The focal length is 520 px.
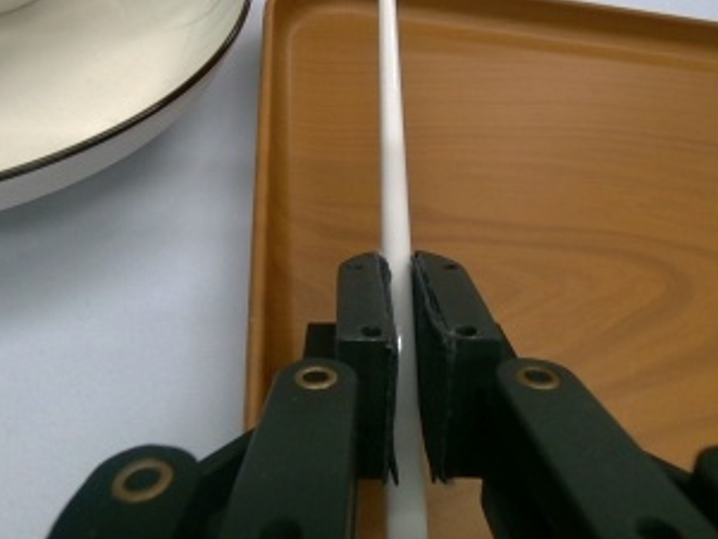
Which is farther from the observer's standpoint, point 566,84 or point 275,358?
point 566,84

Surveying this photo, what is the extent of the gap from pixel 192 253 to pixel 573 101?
0.479ft

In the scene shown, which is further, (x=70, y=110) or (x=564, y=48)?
(x=564, y=48)

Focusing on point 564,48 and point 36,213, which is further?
point 564,48

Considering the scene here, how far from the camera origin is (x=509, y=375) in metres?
0.072

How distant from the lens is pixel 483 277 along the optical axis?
0.136 meters

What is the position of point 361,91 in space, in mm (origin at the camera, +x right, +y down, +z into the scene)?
(1, -58, 167)

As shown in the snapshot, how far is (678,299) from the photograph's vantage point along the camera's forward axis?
0.146 m

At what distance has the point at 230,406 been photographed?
4.25 inches

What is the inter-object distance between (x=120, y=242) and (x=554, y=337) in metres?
0.110

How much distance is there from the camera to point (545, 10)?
20.6 centimetres

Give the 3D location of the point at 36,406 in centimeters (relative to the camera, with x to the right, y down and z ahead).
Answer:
(-6.4, 2.7, 10.0)

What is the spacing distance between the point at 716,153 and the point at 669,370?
4.00 inches

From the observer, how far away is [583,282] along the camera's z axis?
0.467 ft

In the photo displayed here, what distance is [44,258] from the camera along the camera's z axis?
11.7 cm

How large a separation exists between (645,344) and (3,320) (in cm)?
15.2

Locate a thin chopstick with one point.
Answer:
[390, 125]

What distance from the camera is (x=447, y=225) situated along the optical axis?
14.4 cm
